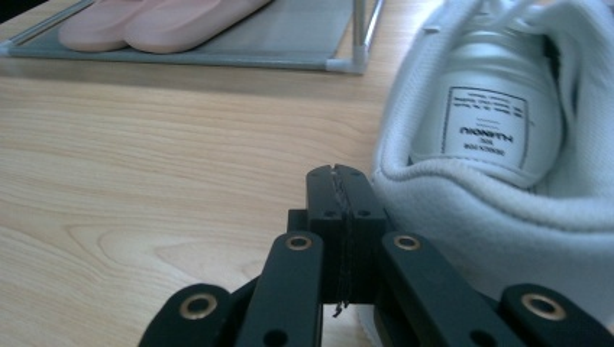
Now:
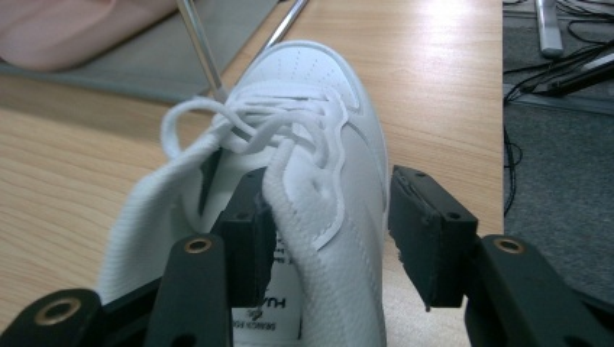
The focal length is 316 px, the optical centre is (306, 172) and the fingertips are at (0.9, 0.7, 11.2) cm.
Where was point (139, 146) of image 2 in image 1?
[288, 102]
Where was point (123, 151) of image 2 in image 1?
[272, 106]
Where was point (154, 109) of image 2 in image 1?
[283, 74]
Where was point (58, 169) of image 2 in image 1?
[214, 124]
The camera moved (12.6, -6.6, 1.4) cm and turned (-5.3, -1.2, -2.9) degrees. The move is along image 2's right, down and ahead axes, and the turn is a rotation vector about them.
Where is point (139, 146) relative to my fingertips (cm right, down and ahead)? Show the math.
Same point in image 1: (288, 102)
Lens distortion: small
With the camera's turn undone = (288, 102) rotated by (5.3, 1.2, 2.9) degrees = (299, 70)
Disparity in x = 299 − 139 = 160 px
Pixels from centre = 299 − 306 = -7 px
Depth = (focal length × move right − pixels from centre × move ahead) ÷ disparity = (316 × 12.6 − (-7) × 1.4) ÷ 160 = (3981.6 − (-9.8)) ÷ 160 = 3991.4 ÷ 160 = 24.9 cm
Right of the camera = (x − centre x) × depth ÷ focal length = (139 − 306) × 24.9 ÷ 316 = -13.2 cm
Down from the camera = (y − centre y) × depth ÷ focal length = (146 − 172) × 24.9 ÷ 316 = -2.0 cm
From the fingertips = (right, down, depth) − fingertips = (-13.2, -2.0, 24.9) − (0.9, 0.7, 11.2) = (-14.1, -2.7, 13.7) cm
Would the fingertips close on that exact spot? no
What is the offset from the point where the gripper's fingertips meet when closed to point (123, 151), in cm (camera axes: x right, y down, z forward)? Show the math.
Same point in image 1: (272, 106)
Lens distortion: small
With the camera's turn undone = (272, 106) rotated by (5.3, 1.2, 2.9) degrees = (282, 73)
Disparity in x = 282 − 123 = 159 px
Pixels from centre = 282 − 306 = -24 px
Depth = (focal length × move right − pixels from centre × move ahead) ÷ disparity = (316 × 12.6 − (-24) × 1.4) ÷ 159 = (3981.6 − (-33.6)) ÷ 159 = 4015.2 ÷ 159 = 25.3 cm
Right of the camera = (x − centre x) × depth ÷ focal length = (123 − 306) × 25.3 ÷ 316 = -14.7 cm
Down from the camera = (y − centre y) × depth ÷ focal length = (151 − 172) × 25.3 ÷ 316 = -1.7 cm
From the fingertips = (right, down, depth) − fingertips = (-14.7, -1.7, 25.3) − (0.9, 0.7, 11.2) = (-15.6, -2.4, 14.1) cm
Would the fingertips close on that exact spot? no
